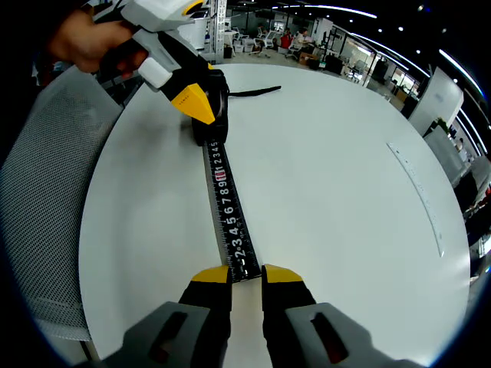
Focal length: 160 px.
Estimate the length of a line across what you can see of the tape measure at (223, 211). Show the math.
Physical size ≈ 2.6 cm
Edge pixels: (213, 215), (240, 207)
Apparent size = √((240 - 213)² + (215 - 207)²) = 28 px
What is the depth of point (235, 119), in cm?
23.5
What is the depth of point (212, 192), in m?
0.155
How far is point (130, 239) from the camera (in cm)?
12.5
